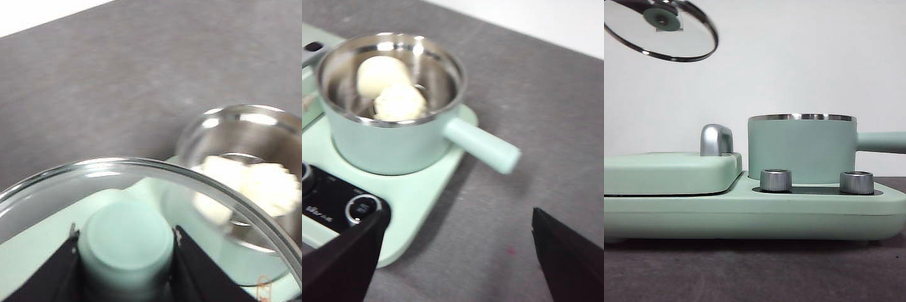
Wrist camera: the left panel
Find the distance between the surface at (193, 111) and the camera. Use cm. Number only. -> 54.7
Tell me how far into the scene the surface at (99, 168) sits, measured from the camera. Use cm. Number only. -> 18.6
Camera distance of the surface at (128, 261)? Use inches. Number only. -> 3.9
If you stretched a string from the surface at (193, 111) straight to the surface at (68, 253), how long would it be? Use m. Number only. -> 0.466
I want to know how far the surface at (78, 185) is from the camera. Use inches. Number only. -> 7.2
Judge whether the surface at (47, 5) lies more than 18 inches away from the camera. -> Yes
